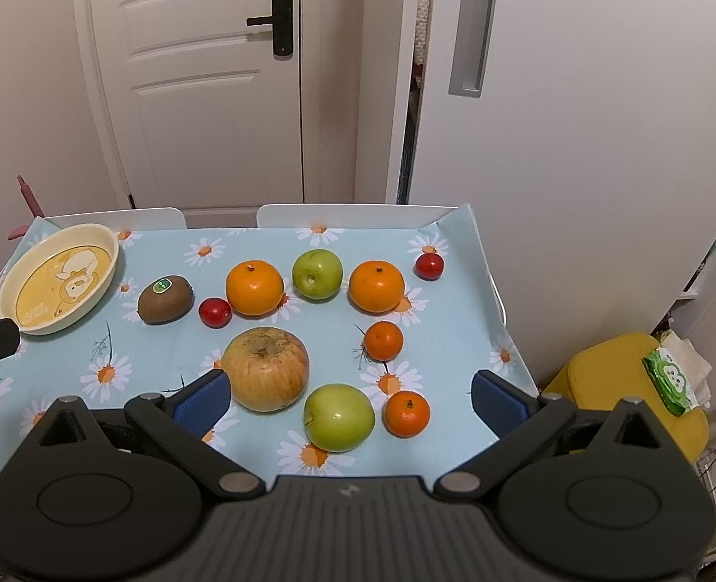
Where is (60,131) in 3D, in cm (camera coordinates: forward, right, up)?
(89.9, -101.6, 54.4)

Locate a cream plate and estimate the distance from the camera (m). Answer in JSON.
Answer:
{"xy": [59, 279], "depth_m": 0.400}

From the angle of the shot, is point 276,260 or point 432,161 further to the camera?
point 432,161

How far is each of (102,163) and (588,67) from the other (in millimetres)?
1601

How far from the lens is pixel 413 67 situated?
43.1 cm

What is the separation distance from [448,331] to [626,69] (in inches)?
19.45

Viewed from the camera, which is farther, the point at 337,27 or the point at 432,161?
the point at 337,27

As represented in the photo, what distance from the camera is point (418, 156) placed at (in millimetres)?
511

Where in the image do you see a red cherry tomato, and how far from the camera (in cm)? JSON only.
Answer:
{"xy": [214, 311], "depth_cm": 36.5}

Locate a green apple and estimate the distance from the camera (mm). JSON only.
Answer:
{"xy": [316, 273], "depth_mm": 386}

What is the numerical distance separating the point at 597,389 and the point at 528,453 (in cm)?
84.1

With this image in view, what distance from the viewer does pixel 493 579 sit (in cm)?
3.6

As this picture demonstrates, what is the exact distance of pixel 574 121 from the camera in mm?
464

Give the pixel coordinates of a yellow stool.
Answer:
(631, 388)

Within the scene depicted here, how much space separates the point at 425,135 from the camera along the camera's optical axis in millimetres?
487

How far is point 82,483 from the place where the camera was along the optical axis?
46 millimetres

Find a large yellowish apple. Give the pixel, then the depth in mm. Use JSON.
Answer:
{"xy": [266, 368], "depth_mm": 276}

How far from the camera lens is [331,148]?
1.311 metres

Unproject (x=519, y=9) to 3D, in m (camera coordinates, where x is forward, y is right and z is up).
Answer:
(0.348, 0.211, 0.358)

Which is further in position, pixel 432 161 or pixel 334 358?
pixel 432 161

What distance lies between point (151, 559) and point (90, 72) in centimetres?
156.3

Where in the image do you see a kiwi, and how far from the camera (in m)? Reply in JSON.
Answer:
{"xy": [165, 299], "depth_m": 0.357}

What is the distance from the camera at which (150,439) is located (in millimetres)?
69
